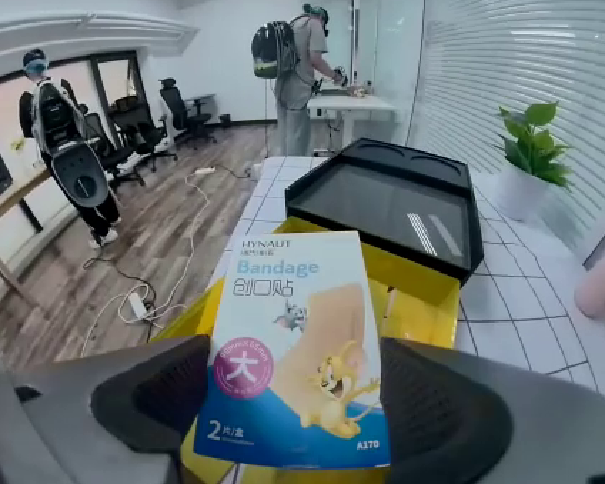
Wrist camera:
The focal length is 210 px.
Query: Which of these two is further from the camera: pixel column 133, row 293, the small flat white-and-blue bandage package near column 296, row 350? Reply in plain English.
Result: I think pixel column 133, row 293.
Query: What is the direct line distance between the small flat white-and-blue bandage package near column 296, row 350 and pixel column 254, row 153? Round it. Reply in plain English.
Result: 300 cm
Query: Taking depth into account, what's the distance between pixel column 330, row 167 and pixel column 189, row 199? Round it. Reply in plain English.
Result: About 198 cm, straight-line.
